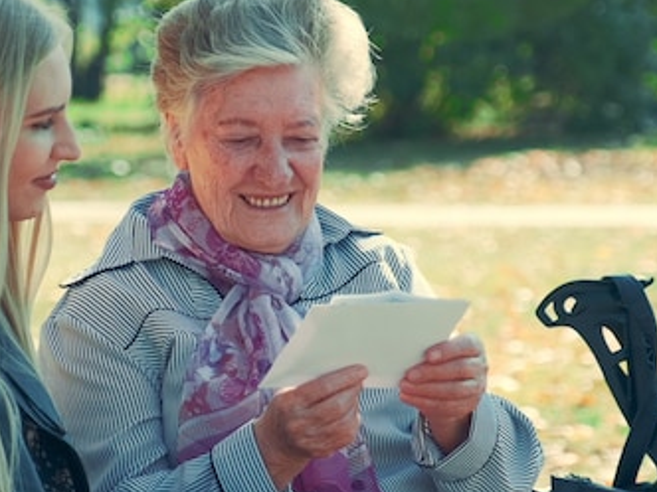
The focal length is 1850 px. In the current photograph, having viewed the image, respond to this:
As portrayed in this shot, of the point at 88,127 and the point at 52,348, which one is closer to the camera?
the point at 52,348

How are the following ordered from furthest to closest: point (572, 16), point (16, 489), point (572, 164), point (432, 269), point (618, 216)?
point (572, 16) > point (572, 164) > point (618, 216) > point (432, 269) > point (16, 489)

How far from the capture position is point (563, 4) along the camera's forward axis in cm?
2171

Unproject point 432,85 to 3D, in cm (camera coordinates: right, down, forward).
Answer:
(123, -190, 2195)

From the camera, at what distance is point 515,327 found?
9510 millimetres

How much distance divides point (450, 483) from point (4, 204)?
0.91 metres

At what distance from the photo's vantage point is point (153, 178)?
1784cm

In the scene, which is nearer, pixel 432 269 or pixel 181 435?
pixel 181 435

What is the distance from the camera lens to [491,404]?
3.01 m

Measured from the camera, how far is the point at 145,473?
287 cm

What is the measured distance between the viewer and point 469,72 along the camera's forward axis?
70.2ft

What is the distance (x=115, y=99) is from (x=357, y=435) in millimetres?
28100

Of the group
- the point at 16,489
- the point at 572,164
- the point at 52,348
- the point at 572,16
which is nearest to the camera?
the point at 16,489

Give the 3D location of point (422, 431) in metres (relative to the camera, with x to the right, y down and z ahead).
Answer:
(0.15, 0.30, 2.99)

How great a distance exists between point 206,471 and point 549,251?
31.6ft

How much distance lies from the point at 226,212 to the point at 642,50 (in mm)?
19548

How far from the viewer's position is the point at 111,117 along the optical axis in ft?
86.2

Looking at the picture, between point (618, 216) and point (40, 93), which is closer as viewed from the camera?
point (40, 93)

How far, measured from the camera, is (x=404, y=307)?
2.58 m

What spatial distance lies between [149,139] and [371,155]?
3.67 metres

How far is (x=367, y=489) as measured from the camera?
2940mm

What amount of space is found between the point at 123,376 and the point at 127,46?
94.3 ft

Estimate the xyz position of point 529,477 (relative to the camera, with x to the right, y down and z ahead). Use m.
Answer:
(0.33, 0.38, 3.06)
